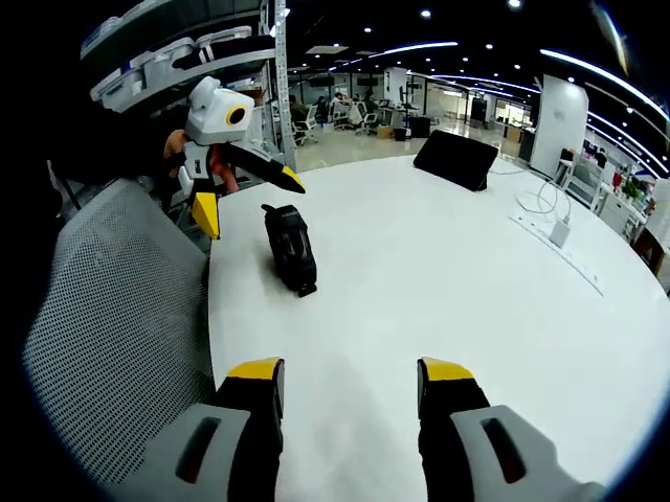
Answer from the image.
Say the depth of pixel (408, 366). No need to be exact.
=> 7 inches.
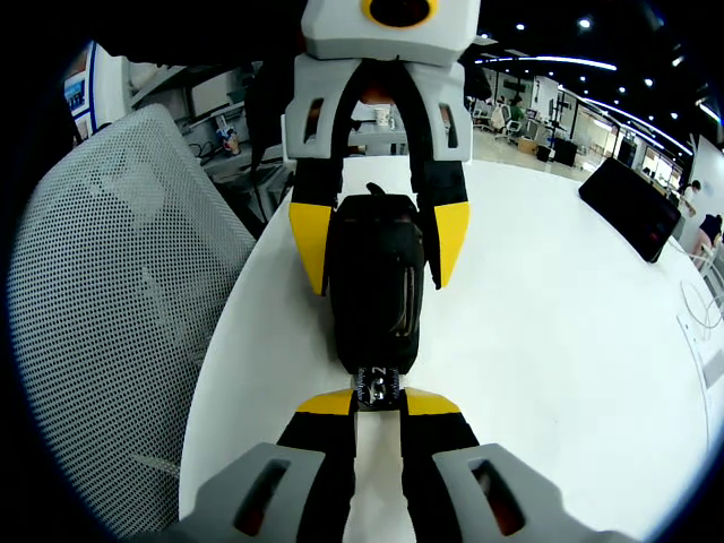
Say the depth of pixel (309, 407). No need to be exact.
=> 3 inches.
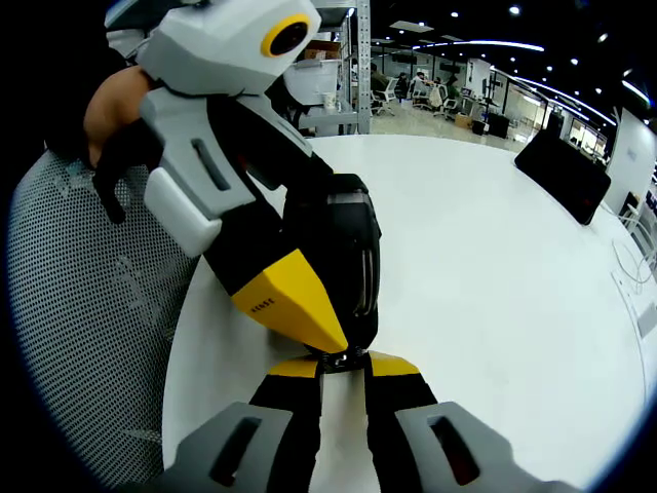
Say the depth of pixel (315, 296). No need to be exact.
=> 3 inches.
